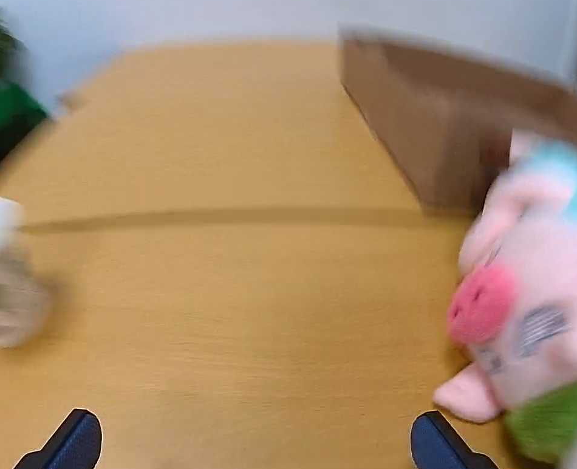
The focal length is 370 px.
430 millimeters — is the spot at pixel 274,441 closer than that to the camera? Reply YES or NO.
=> YES
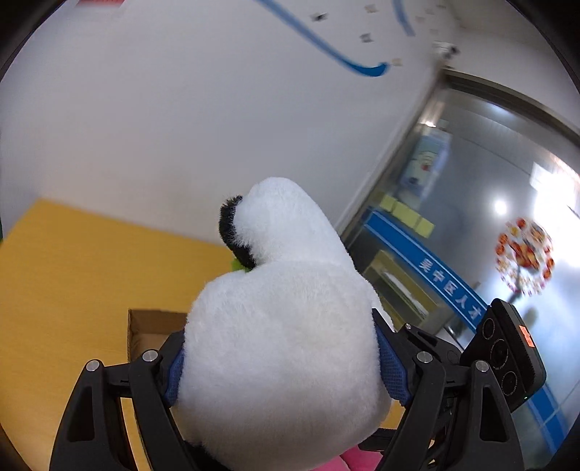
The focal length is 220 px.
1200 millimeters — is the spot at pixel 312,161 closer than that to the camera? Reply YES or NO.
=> YES
